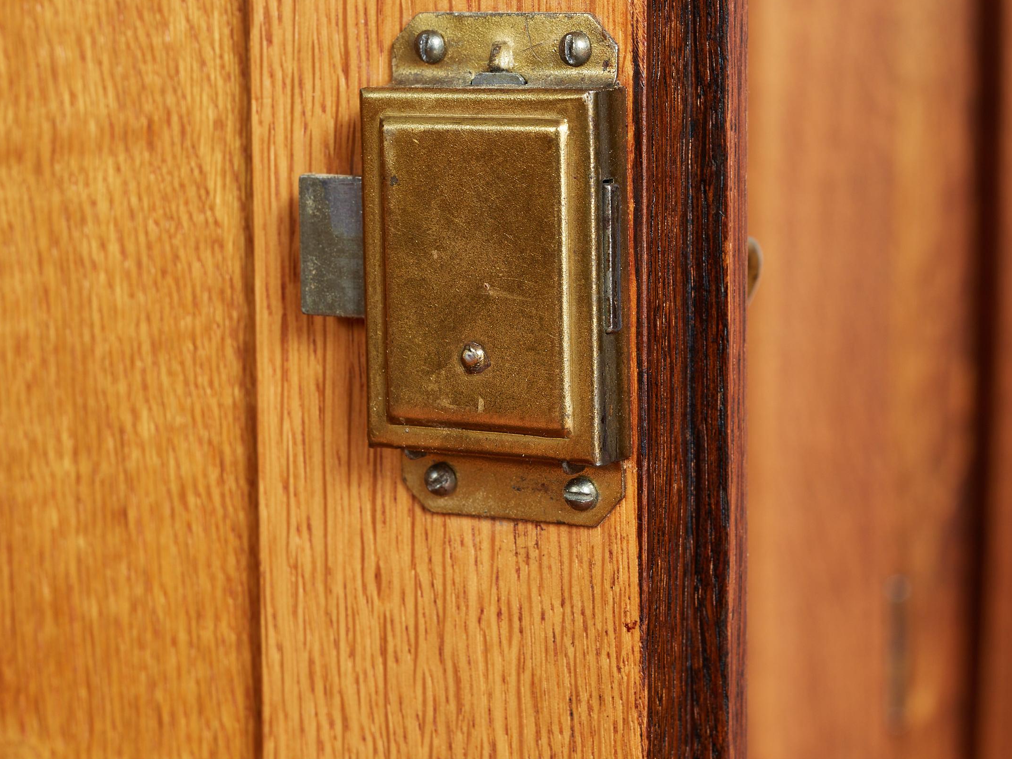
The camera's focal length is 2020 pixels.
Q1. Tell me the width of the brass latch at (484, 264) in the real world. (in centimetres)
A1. 4.6 cm.

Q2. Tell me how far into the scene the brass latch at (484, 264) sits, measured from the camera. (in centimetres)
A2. 29.4 cm.

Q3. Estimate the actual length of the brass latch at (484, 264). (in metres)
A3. 0.074 m.

